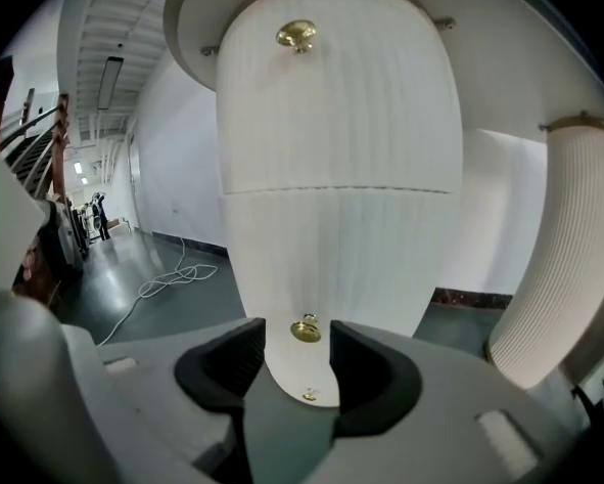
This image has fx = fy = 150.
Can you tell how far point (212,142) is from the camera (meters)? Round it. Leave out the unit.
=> 0.81
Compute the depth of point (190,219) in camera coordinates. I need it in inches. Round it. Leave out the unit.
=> 46
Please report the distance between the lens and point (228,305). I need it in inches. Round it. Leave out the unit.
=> 26
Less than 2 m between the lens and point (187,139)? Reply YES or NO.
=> YES
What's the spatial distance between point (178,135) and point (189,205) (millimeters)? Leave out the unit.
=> 611
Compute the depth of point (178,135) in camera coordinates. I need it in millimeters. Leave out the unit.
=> 925
